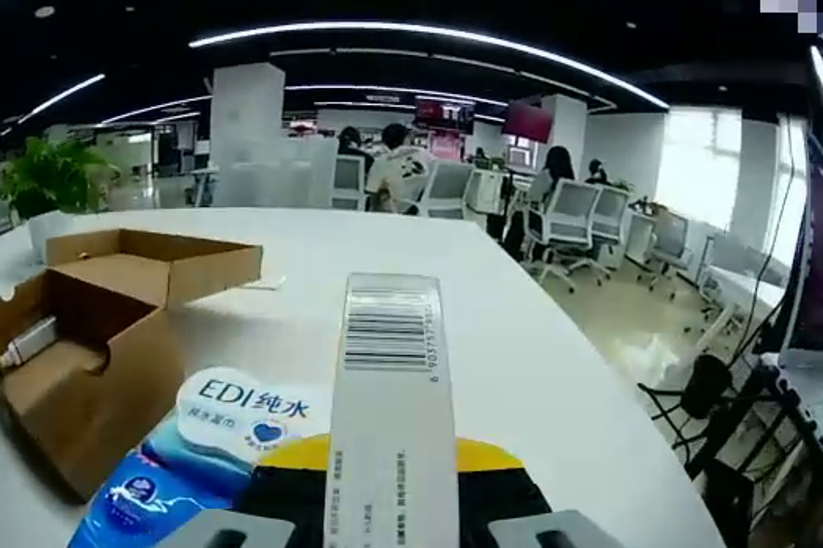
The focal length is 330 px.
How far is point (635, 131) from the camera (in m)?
3.408
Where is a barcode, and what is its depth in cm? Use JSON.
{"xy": [388, 322], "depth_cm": 8.9}
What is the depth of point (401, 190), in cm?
245.4
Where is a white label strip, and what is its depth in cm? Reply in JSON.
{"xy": [391, 517], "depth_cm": 5.6}
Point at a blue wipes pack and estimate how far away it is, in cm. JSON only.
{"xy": [192, 463], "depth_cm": 14.4}
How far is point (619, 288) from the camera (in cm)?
284.9
